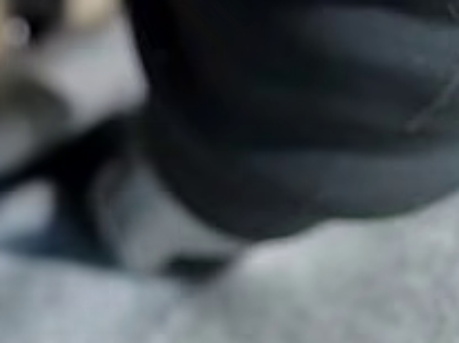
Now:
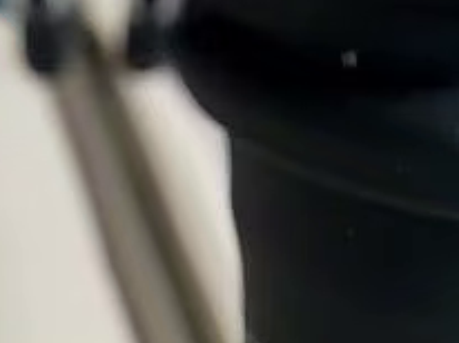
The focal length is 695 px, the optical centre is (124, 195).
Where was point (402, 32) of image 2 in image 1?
on the gripper
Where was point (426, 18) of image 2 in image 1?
on the gripper
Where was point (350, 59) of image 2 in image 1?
on the gripper
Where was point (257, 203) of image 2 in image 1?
on the gripper
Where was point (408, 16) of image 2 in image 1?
on the gripper
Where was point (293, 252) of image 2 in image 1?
on the gripper
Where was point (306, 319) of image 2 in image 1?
on the gripper
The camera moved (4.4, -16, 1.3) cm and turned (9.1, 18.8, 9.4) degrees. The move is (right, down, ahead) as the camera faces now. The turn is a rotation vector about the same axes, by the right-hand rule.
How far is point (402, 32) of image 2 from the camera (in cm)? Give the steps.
Match in image 1: it moves with the camera, so can't triangulate
Estimated depth ≈ 6.7 cm
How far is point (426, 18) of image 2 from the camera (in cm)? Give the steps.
Match in image 1: it moves with the camera, so can't triangulate
Estimated depth ≈ 6.5 cm
